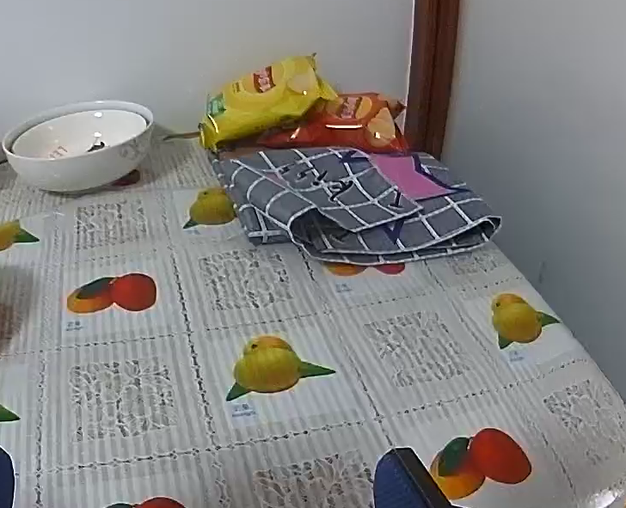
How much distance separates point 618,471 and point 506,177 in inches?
18.68

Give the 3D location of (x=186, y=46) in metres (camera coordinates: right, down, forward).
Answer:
(-0.168, -0.301, 0.706)

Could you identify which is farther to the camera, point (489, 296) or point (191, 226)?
point (191, 226)

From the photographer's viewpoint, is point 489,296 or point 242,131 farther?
point 242,131

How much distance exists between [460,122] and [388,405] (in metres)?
0.569

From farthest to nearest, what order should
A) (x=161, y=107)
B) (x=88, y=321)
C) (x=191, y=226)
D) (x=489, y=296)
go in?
(x=161, y=107) → (x=191, y=226) → (x=489, y=296) → (x=88, y=321)

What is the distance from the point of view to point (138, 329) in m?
0.428

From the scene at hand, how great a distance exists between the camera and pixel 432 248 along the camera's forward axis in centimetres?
54.0

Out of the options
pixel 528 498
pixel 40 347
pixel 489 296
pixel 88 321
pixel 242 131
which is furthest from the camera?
pixel 242 131

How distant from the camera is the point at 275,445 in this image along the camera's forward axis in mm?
347

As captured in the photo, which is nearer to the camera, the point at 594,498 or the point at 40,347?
the point at 594,498

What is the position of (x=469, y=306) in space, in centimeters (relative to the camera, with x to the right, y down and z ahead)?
(15.1, 4.7, 49.4)

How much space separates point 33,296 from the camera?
44.2 centimetres

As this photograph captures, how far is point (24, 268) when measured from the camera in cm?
47.5

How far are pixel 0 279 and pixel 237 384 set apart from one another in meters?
0.271

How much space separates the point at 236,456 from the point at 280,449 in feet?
0.103

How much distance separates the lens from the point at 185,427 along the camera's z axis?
34.9cm

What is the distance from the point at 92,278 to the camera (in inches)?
18.67

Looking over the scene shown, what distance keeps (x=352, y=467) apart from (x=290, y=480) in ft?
0.144

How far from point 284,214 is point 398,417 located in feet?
0.666

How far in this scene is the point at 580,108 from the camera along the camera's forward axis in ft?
1.862

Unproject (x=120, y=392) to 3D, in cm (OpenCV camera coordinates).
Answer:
(-14.2, 10.3, 36.7)

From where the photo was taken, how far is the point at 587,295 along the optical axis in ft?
1.977
